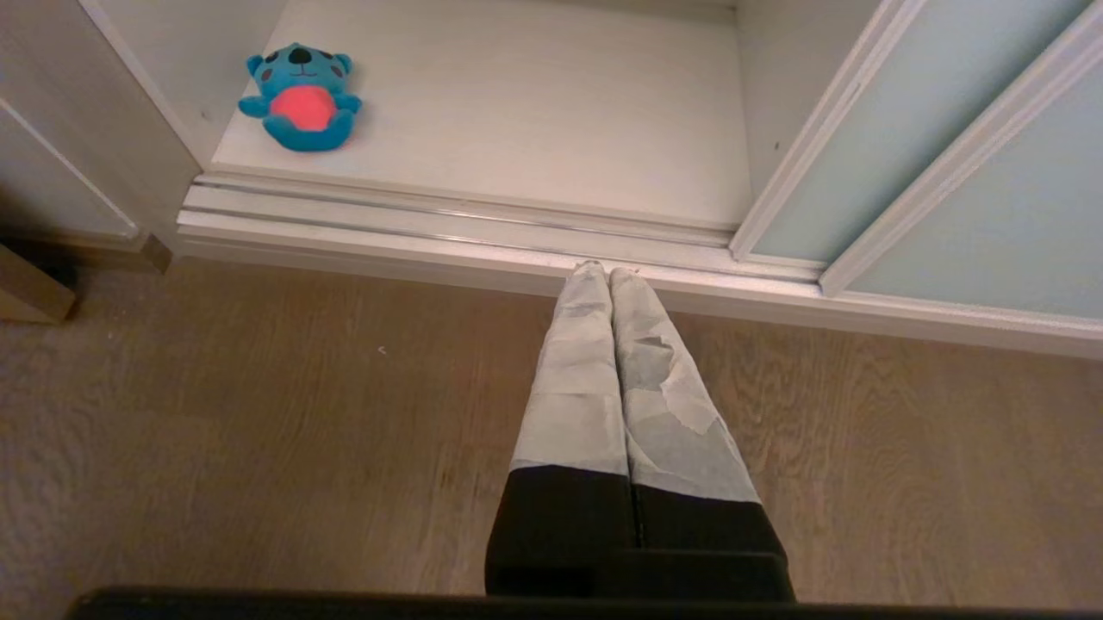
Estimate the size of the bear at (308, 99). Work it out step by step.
Physical size ≈ 12.5 cm
Edges: (258, 86), (356, 112)
Apparent size = √((356 - 258)² + (112 - 86)²) = 101 px
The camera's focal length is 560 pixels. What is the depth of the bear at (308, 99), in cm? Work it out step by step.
Depth = focal length × physical size / apparent size = 560 × 12.5 / 101 = 69.3 cm
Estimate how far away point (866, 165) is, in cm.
56.5
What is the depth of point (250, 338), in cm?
71.2
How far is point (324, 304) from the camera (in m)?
0.740
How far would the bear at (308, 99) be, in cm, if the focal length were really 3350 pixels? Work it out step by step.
Depth = focal length × physical size / apparent size = 3350 × 12.5 / 101 = 414.6 cm
